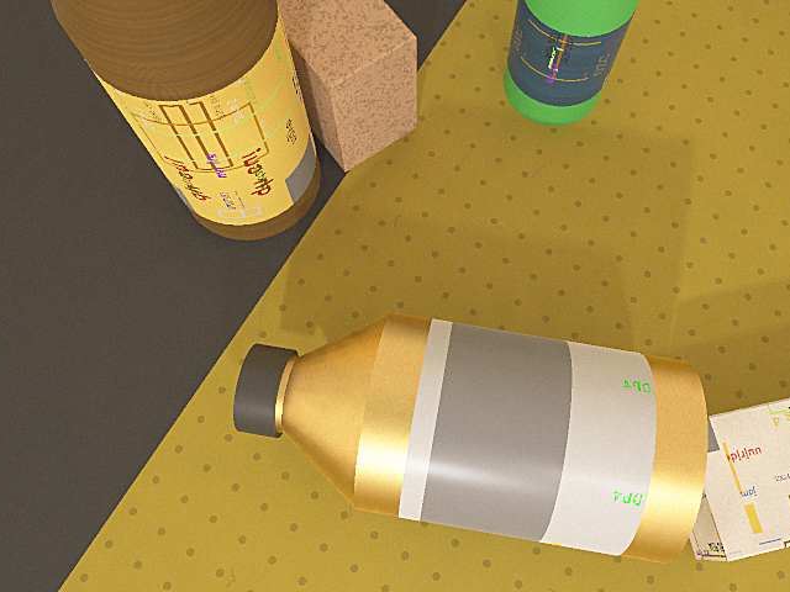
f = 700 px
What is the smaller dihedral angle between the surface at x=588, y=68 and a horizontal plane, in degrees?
90°

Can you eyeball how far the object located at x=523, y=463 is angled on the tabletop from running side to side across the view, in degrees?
11°

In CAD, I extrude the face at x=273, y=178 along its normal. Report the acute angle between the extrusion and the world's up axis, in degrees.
90°

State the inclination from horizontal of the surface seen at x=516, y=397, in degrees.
8°

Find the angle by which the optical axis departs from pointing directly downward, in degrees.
19°

